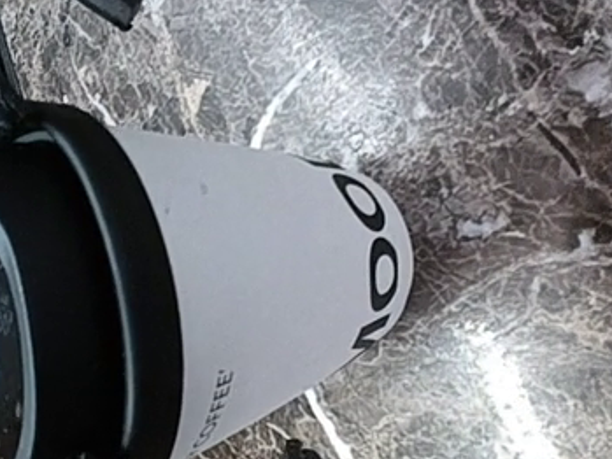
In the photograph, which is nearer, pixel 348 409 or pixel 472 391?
pixel 472 391

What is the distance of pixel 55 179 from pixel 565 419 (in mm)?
142

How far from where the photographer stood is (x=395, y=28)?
0.572 feet

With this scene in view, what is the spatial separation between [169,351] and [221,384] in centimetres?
1.8

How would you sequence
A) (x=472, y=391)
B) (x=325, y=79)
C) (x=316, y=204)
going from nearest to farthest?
(x=316, y=204)
(x=472, y=391)
(x=325, y=79)

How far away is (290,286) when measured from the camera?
0.121 meters

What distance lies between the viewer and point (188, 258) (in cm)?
9.8

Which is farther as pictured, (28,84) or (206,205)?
(28,84)

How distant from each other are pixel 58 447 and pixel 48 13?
29.1 cm

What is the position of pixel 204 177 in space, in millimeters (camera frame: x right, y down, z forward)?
(-19, -10, 112)

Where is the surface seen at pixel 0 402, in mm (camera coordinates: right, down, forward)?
(-53, 32, 94)

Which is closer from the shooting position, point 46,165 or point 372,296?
point 46,165

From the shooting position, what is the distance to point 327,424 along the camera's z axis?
0.203 meters

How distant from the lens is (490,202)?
0.162 metres

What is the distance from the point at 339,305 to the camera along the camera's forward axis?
0.138m

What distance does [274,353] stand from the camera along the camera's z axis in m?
0.118

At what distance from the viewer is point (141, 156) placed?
0.336 feet

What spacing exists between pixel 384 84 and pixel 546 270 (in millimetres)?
73

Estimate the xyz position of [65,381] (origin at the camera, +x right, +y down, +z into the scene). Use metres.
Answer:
(-0.036, 0.024, 0.084)

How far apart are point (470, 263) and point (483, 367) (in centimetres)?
3.0

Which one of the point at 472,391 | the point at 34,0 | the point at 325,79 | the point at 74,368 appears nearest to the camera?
the point at 74,368

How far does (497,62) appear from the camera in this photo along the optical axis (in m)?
0.156

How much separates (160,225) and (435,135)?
100mm
